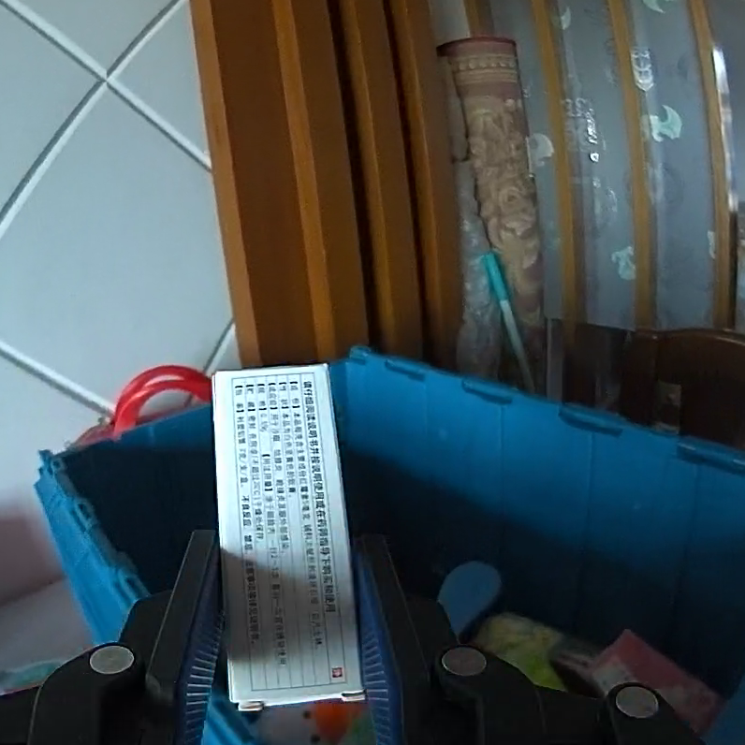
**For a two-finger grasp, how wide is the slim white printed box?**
about 26 millimeters

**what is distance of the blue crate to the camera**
about 445 millimeters

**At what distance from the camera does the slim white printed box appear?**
about 113 millimeters

